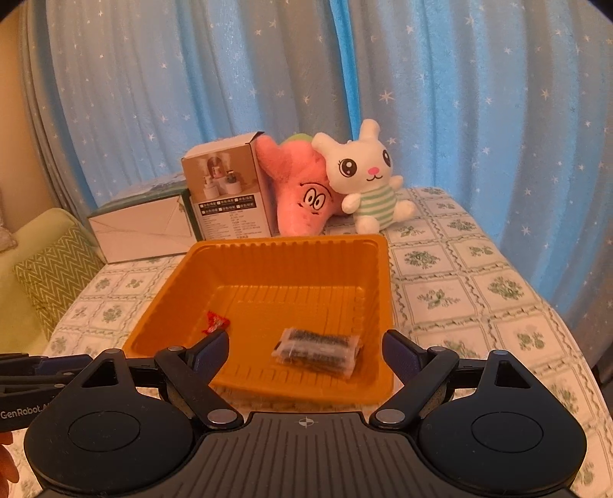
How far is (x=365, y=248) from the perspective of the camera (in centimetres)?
34.7

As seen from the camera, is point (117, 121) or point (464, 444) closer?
point (464, 444)

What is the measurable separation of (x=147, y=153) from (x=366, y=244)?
2.877ft

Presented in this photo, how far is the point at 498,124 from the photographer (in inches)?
20.21

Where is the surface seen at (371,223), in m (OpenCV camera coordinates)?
(0.105, -0.065, 0.446)

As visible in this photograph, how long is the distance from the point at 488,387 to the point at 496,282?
0.34 m

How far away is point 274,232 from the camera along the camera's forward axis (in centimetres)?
53.8

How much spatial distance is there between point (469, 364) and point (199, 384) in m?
0.08

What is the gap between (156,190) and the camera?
520 millimetres

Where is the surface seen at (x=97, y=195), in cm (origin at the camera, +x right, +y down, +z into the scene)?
(-97.2, -32.7, 105.5)

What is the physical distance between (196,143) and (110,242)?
1.384ft

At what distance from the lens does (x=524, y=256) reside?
64.6 cm

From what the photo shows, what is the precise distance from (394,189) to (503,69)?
0.45 meters

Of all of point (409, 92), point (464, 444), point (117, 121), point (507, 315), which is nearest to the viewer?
point (464, 444)

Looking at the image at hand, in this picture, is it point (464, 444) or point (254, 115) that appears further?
point (254, 115)

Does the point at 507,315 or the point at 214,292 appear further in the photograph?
the point at 214,292

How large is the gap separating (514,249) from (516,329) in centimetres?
54.4

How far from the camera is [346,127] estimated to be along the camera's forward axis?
59.2 centimetres

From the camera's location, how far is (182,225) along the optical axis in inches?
19.70

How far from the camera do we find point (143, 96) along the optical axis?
69.2 cm

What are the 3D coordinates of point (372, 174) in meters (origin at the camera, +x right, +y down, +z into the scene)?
(0.106, -0.143, 0.431)

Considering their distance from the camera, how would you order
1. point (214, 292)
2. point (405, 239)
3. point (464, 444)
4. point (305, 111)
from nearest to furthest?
1. point (464, 444)
2. point (214, 292)
3. point (405, 239)
4. point (305, 111)

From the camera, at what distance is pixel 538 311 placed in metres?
0.28
